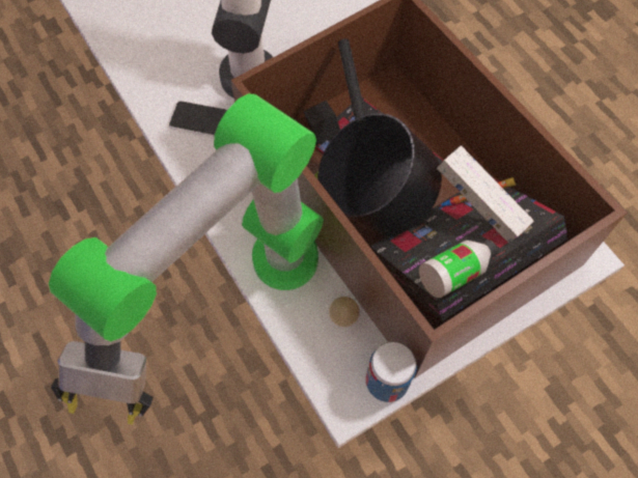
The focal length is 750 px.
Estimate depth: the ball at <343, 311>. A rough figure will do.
1.4m.
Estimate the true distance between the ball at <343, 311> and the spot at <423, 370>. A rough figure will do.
0.2m.
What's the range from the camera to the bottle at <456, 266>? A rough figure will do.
1.2m.
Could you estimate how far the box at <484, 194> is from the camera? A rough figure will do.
1.3m.
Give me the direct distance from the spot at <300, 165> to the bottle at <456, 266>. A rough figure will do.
0.3m.
